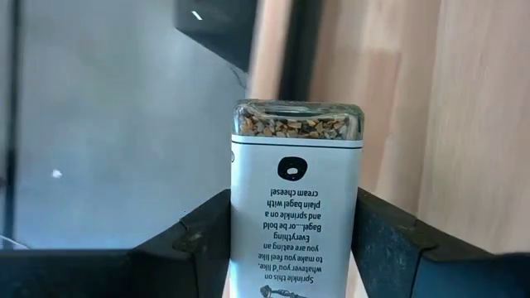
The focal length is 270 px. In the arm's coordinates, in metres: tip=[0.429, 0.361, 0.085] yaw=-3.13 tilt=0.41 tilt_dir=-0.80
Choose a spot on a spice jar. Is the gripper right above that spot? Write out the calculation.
Spice jar: pixel (296, 166)
Where the gripper would land: (291, 197)
Error right in the picture ≈ 0.007 m
Error up in the picture ≈ 0.016 m
Picture right, in the arm's axes = (cos(yaw), sin(yaw)) = (cos(-3.13), sin(-3.13)) = (-1.000, -0.012)
Picture up, in the arm's axes = (-sin(yaw), cos(yaw)) = (0.012, -1.000)
Move = error right × picture right + error up × picture up = 0.007 × (-1.000, -0.012) + 0.016 × (0.012, -1.000) = (-0.007, -0.016) m
New position = tip + move = (0.429, 0.361) + (-0.007, -0.016) = (0.422, 0.345) m
Length of the move = √((-0.007)² + (-0.016)²) = 0.017 m
Lined up (within 0.02 m)? 0.017 < 0.02, so yes
